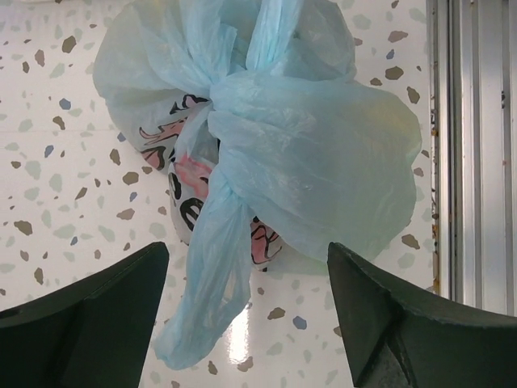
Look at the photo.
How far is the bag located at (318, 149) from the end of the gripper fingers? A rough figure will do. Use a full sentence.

The bag located at (318, 149) is located 7 centimeters from the end effector's fingertips.

